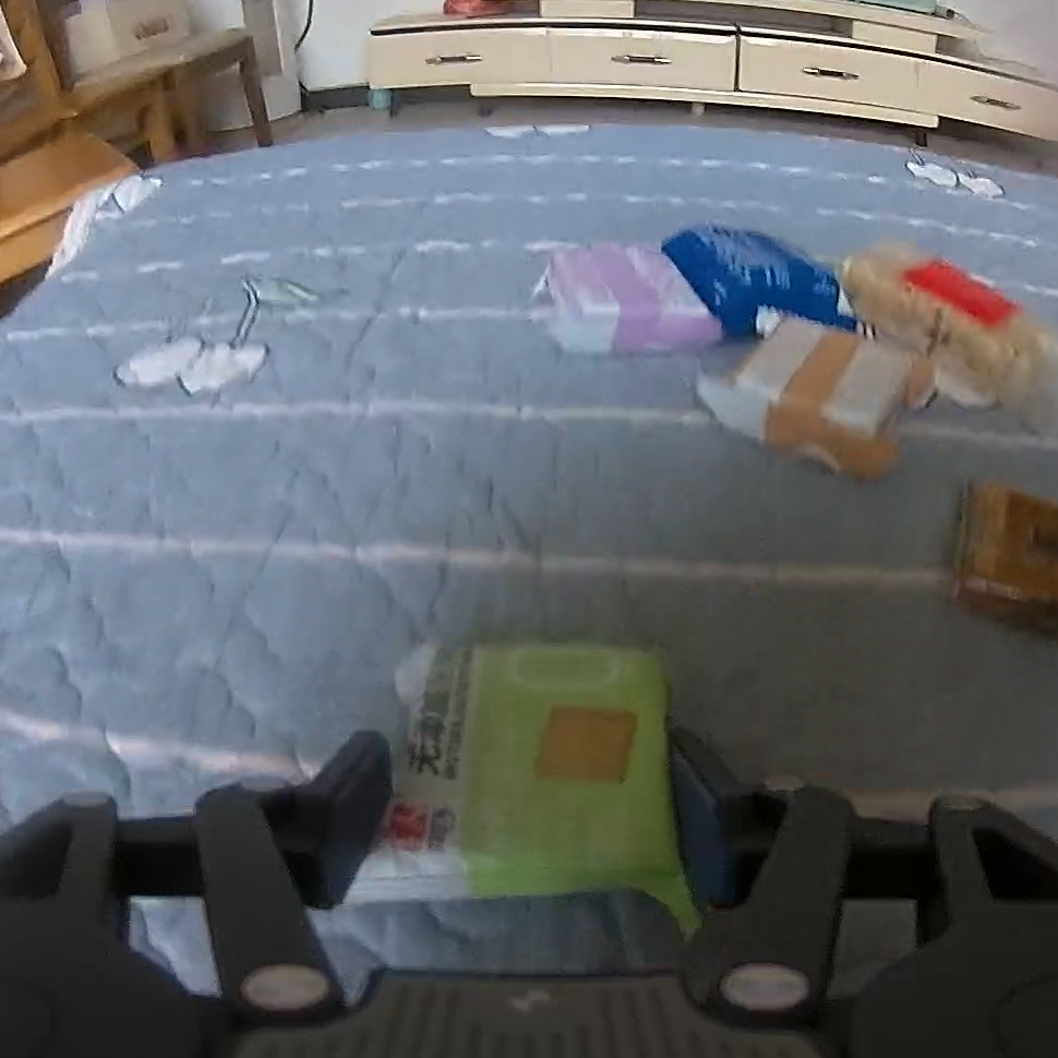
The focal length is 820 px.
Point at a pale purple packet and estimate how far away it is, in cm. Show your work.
Position in the image: (620, 298)
Edge pixels: (551, 301), (696, 295)
Apparent size = sqrt((696 - 551)**2 + (301 - 295)**2) = 145 px
Actual size ~ 4.8 cm
Distance from the camera = focal length * actual size / apparent size = 820 * 4.8 / 145 = 27.1 cm
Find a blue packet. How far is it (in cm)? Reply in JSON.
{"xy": [741, 274], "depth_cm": 25.6}
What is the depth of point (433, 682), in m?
0.15
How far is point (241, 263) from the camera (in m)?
0.34
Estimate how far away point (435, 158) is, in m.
0.42
